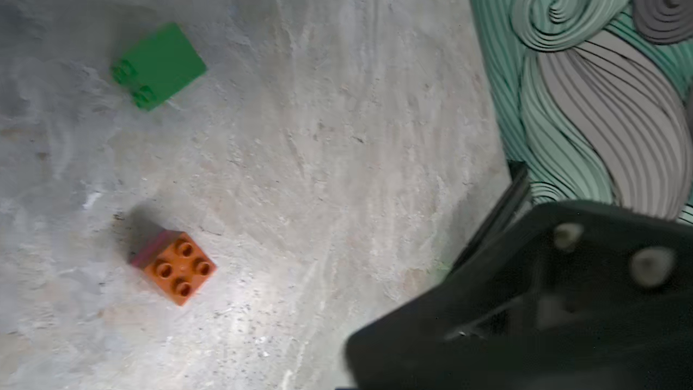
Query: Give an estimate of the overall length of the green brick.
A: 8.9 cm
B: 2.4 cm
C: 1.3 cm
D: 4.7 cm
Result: D
